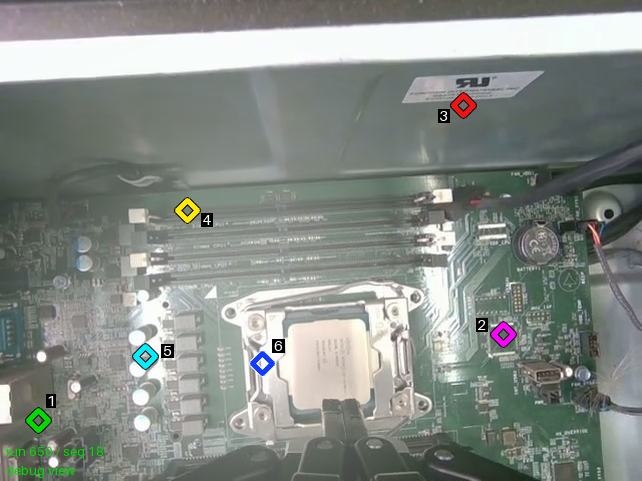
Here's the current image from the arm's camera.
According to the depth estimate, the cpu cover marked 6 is 19.4 centimeters from the camera.
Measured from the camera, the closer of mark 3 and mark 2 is mark 3.
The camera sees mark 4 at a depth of 19.7 centimeters.
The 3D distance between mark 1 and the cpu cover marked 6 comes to 11.2 centimeters.
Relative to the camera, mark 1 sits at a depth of 19.1 centimeters.
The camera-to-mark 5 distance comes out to 19.4 centimeters.
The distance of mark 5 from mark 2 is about 18.2 centimeters.
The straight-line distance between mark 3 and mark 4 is 14.0 centimeters.
